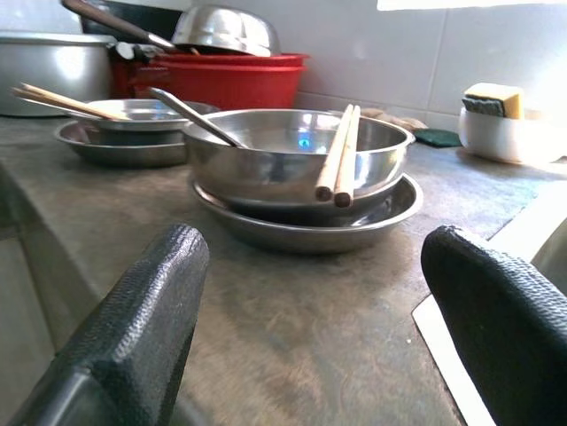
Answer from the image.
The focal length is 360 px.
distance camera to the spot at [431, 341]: 15.7 cm.
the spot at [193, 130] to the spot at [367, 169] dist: 12.0 cm.
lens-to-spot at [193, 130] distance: 24.3 cm.
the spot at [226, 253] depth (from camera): 21.8 cm.
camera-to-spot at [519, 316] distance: 6.4 cm.
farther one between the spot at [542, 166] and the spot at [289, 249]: The spot at [542, 166].
